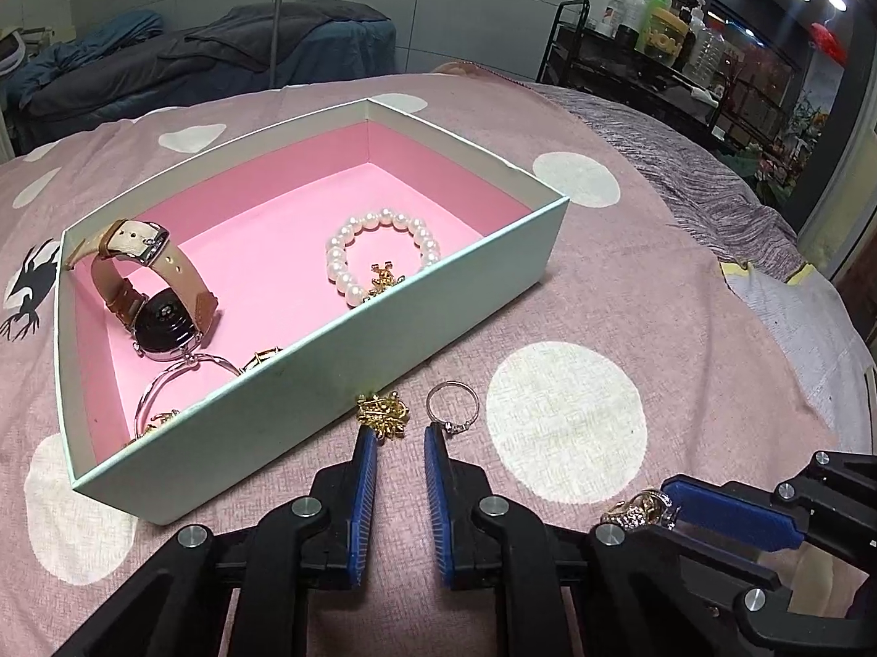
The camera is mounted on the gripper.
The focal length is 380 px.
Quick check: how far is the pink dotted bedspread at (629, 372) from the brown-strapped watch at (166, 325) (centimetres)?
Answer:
20.4
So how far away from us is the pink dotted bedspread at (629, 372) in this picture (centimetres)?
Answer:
14.3
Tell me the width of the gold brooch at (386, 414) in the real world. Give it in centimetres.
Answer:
1.8
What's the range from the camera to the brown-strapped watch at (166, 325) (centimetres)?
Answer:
14.4
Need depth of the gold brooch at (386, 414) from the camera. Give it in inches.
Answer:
5.1
